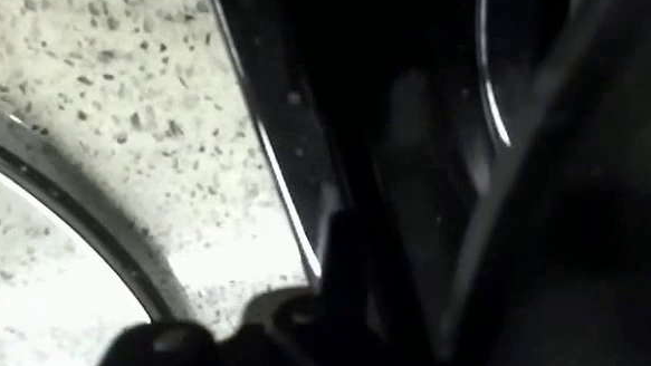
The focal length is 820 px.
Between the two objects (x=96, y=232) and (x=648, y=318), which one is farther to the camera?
(x=96, y=232)

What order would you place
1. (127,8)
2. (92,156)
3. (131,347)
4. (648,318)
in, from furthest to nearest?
(92,156)
(127,8)
(648,318)
(131,347)

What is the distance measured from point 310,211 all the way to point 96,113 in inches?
3.62

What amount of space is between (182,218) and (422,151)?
10.1 cm

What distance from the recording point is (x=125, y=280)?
26.1 cm

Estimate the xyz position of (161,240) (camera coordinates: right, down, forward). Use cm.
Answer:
(-5.1, 1.8, 26.6)

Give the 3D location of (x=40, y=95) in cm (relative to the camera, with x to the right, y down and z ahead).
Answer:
(-8.2, -2.6, 24.7)

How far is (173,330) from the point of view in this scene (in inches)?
4.56

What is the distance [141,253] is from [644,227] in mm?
171

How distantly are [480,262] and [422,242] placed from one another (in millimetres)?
61

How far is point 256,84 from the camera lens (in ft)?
0.573

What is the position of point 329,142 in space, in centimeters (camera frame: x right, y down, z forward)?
(0.1, -0.9, 17.9)

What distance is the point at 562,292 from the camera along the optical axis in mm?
144

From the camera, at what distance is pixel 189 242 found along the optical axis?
0.266 metres

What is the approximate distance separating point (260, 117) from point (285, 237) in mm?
88

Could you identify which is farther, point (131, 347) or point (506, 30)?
point (506, 30)

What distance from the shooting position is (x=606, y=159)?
0.136 meters

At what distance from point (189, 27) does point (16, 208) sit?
8.5 cm

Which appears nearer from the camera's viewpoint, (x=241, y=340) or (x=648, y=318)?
(x=241, y=340)

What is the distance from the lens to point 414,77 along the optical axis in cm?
18.0

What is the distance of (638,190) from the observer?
14.1 cm

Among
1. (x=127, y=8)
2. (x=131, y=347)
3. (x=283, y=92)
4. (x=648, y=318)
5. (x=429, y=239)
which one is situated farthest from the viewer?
(x=127, y=8)

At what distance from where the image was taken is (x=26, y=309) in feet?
0.936
